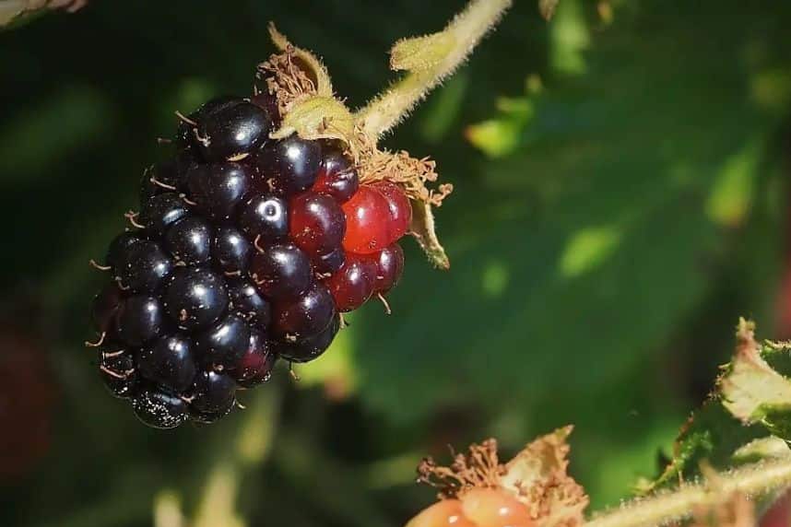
Depth reading at the dried brown sepal at column 342, row 127?
a) 252 mm
b) 117 mm
b
How far does the brown dried bract at column 526, row 486 lie from the point of view of this shot?
a) 65 mm
b) 117 mm
b
What's the distance from my viewpoint to the ripe black raspberry at column 238, row 261?
a) 231 mm
b) 28 mm
c) 56 mm
d) 114 mm
d
What distance is the spot at pixel column 767, row 474 from the camera at?
a) 157 mm
b) 109 mm
c) 226 mm
b
What's the straight distance from the dried brown sepal at column 342, row 127 over to the spot at pixel column 142, row 345? Give it in millimetres.
18 mm
distance from camera to the spot at pixel column 142, row 345?
a) 218 mm
b) 114 mm
c) 31 mm
d) 60 mm
b
What's the depth to the spot at pixel column 288, row 276?
a) 113 mm
b) 65 mm
c) 195 mm
a
